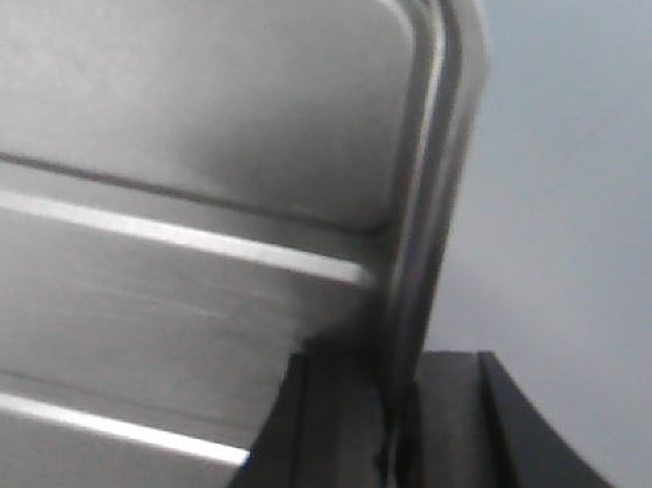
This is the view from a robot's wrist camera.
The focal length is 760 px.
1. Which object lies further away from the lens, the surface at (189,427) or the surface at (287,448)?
surface at (189,427)
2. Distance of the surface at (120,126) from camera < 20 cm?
yes
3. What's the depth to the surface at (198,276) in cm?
11.4
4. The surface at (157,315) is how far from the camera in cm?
12.0
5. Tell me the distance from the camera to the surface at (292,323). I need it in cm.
11.3
